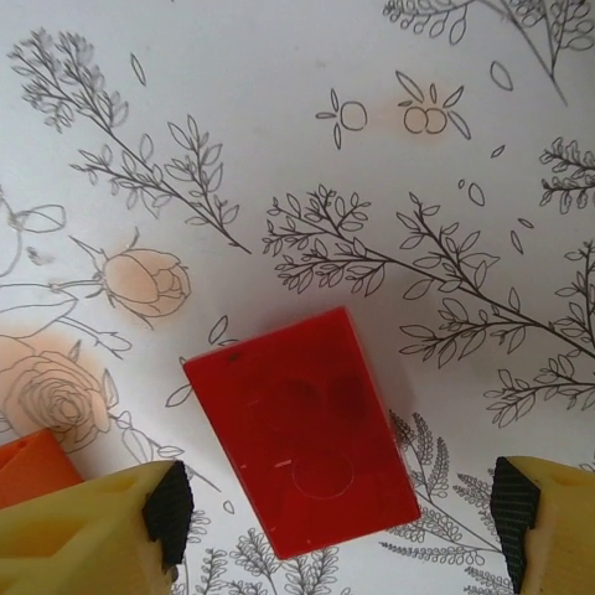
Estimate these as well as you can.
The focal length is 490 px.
### From the camera's view, is it untrue that the red lego at (290,402) is not to the left of the orange lego at (29,467)?
no

### Does nudging the red lego at (290,402) on its left side, as the camera sees it, move it farther or closer, relative to the orange lego at (29,467)?
farther

